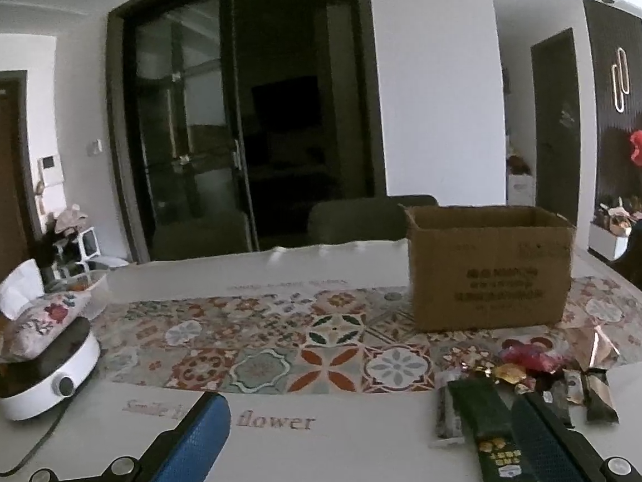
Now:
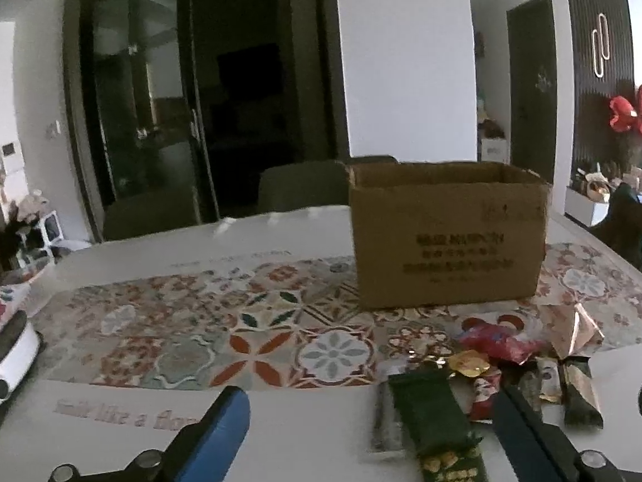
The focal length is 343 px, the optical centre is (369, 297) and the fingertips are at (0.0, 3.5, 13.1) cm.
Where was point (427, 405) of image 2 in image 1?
[481, 403]
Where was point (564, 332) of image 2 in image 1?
[586, 350]
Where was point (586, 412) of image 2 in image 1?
[605, 411]
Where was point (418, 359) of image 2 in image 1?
[469, 369]
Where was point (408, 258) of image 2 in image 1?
[459, 289]
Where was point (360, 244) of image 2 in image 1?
[418, 277]
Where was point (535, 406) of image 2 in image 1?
[564, 407]
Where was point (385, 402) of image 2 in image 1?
[446, 401]
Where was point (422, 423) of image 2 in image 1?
[478, 416]
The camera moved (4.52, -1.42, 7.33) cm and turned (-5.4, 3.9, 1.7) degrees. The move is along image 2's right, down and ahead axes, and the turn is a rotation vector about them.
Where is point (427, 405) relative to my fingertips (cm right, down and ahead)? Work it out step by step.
Same point in image 1: (481, 403)
Lens distortion: too large to triangulate
Depth ≈ 26.2 cm
Right of the camera ≈ 4.6 cm
Down from the camera ≈ 8.6 cm
From the fingertips = (right, down, depth) - fingertips = (4.6, 8.6, 26.2) - (0.0, 3.5, 13.1) = (4.6, 5.1, 13.1) cm
Is that point where the fingertips would close? no
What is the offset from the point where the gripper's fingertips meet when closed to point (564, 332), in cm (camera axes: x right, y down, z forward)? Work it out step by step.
Same point in image 1: (586, 350)
Lens distortion: too large to triangulate
Depth ≈ 30.9 cm
Right of the camera ≈ 19.9 cm
Down from the camera ≈ 3.7 cm
From the fingertips = (right, down, depth) - fingertips = (19.9, 3.7, 30.9) - (0.0, 3.5, 13.1) = (19.9, 0.2, 17.8) cm
Is that point where the fingertips would close? no
